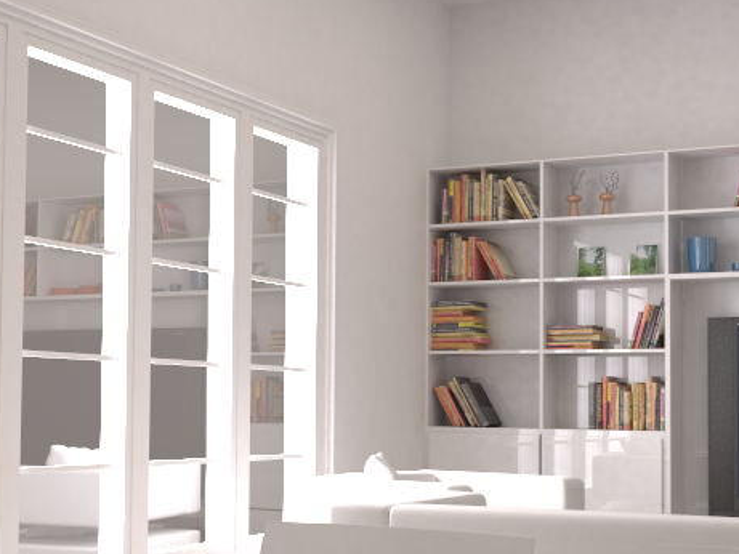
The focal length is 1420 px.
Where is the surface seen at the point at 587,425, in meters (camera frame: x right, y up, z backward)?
(1.19, -0.82, -7.94)

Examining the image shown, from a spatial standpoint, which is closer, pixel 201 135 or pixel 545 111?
pixel 201 135

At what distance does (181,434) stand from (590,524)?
2501mm

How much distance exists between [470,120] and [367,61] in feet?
3.89

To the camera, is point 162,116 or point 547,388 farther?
point 547,388

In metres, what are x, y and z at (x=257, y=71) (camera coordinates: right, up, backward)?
(-0.51, 0.92, -6.40)

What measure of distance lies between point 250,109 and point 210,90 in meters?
0.36

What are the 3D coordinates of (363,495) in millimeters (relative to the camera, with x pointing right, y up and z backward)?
(-26, -845, -5482)

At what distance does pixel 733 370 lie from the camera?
757cm

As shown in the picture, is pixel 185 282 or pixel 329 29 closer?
pixel 185 282

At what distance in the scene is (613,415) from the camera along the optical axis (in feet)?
25.1

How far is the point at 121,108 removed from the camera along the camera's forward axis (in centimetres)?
550

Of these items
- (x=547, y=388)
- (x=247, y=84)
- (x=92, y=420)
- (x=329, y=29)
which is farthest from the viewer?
(x=547, y=388)

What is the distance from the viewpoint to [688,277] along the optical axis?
7505 millimetres

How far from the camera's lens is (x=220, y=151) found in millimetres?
6176

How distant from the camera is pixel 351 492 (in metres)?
5.51

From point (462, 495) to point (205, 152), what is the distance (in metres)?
2.22

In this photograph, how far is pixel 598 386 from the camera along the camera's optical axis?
7703 millimetres

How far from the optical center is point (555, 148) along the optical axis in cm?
825

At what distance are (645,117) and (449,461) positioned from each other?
219cm

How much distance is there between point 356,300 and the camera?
7.27 m

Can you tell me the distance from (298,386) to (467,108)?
2472 mm

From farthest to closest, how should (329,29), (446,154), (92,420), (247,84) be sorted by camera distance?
(446,154) → (329,29) → (247,84) → (92,420)
